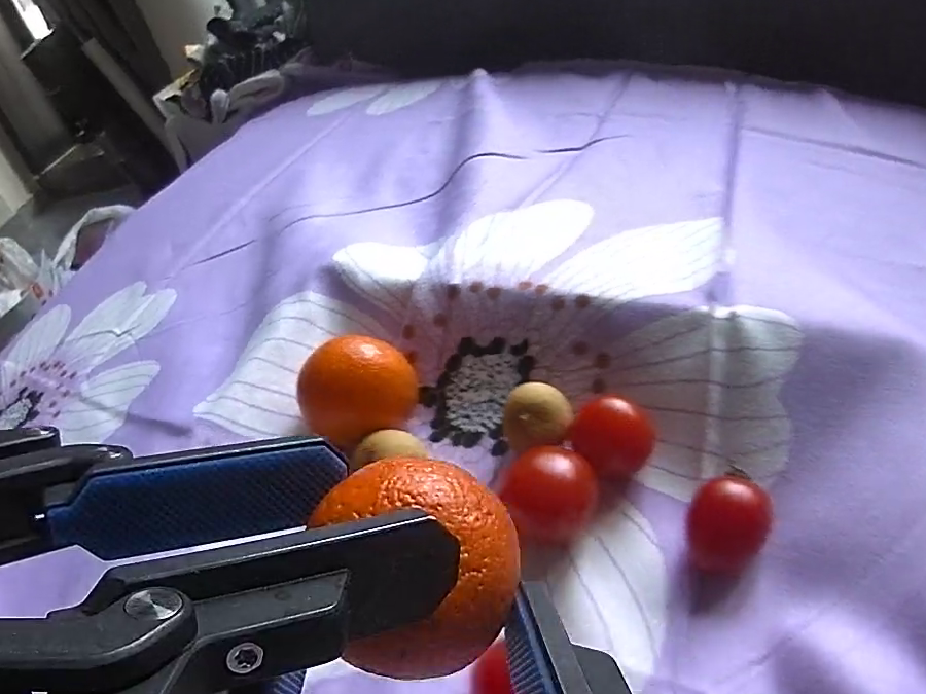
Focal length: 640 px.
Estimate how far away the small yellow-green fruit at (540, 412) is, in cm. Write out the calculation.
Physical size: about 2.5 cm
Edge pixels: (503, 422), (571, 405)
Apparent size = sqrt((571 - 503)^2 + (422 - 405)^2) = 70 px
Distance from the camera = focal length * physical size / apparent size = 640 * 2.5 / 70 = 22.9 cm
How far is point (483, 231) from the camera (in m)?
0.291
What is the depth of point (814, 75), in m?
0.371
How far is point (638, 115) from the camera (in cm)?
37.3
